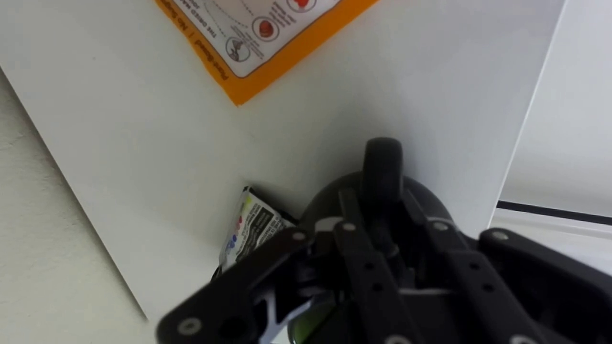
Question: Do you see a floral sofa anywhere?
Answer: No

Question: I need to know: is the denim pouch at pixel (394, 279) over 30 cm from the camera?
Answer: I don't see a denim pouch.

